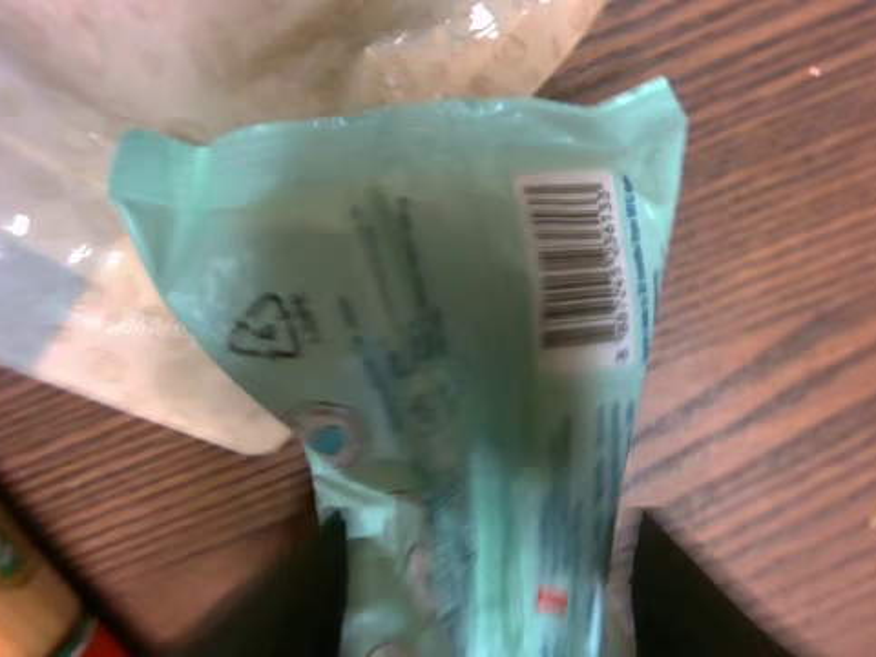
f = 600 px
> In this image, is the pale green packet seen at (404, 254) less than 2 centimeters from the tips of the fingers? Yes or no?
No
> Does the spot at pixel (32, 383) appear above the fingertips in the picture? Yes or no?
Yes
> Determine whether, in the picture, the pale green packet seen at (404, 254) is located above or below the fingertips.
Above
